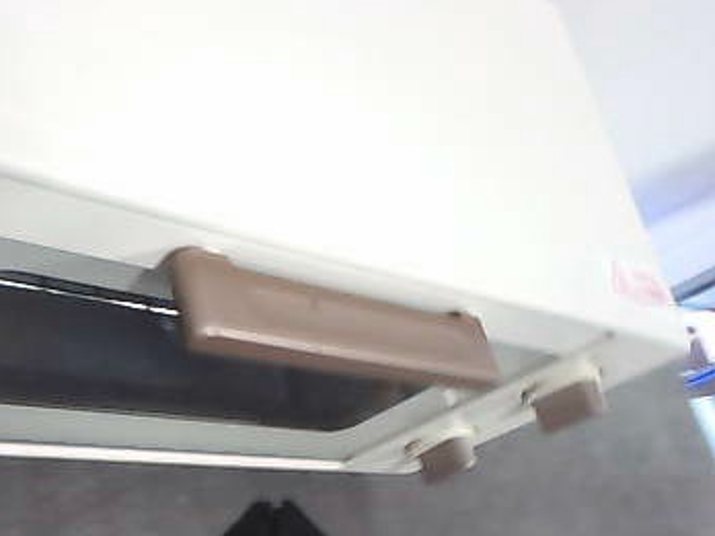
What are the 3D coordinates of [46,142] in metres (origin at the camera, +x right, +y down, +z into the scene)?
(-0.070, -0.028, 0.209)

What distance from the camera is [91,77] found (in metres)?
0.229

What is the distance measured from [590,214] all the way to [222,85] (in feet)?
0.663

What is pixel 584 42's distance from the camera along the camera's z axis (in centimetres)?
91.3

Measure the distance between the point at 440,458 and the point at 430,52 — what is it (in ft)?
0.683

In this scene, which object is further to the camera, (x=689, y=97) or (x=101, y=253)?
(x=689, y=97)

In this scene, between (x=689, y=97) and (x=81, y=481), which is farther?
(x=689, y=97)

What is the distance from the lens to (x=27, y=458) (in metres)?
0.392

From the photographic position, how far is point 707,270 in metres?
1.703

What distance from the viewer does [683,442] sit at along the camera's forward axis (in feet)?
2.913

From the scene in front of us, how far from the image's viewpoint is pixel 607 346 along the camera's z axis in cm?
39.8

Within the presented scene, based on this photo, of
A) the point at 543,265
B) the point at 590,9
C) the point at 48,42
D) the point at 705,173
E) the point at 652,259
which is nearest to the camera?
the point at 48,42

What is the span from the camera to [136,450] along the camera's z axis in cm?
39.6

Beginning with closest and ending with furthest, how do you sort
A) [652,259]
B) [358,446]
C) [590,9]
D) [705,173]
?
1. [652,259]
2. [358,446]
3. [590,9]
4. [705,173]

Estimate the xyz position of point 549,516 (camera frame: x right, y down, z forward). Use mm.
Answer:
(136, 177, 667)

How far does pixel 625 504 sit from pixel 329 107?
557mm

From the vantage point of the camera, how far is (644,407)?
2.835 ft

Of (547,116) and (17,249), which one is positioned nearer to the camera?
(17,249)

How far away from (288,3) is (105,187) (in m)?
0.123

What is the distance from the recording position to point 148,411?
36.3 cm

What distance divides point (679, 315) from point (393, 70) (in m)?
0.180

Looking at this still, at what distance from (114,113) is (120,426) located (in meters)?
0.176

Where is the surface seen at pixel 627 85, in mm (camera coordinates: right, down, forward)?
(275, -186, 1011)
